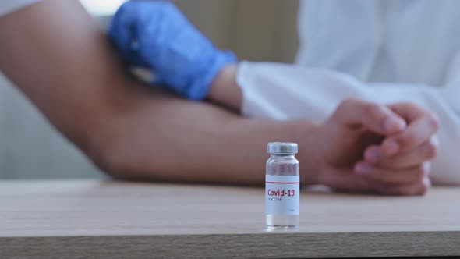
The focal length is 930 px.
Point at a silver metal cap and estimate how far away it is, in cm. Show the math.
Pixel: (281, 147)
Edge pixels: (267, 147), (297, 147)
Size in the image = 297 - 267 = 30 px
Real size: about 2.0 cm
Distance = focal length * real size / size in the image = 930 * 2.0 / 30 = 62.0 cm
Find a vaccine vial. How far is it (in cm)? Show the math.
Pixel: (282, 187)
Edge pixels: (281, 229), (282, 142)
Size in the image = sqrt((282 - 281)^2 + (229 - 142)^2) = 87 px
Real size: about 5.7 cm
Distance = focal length * real size / size in the image = 930 * 5.7 / 87 = 60.9 cm
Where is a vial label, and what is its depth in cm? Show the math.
Pixel: (282, 195)
Edge pixels: (282, 175), (282, 214)
Size in the image = 214 - 175 = 39 px
Real size: about 2.5 cm
Distance = focal length * real size / size in the image = 930 * 2.5 / 39 = 59.6 cm
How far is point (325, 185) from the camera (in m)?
0.857
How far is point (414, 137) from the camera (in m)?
0.773
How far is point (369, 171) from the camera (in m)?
0.816
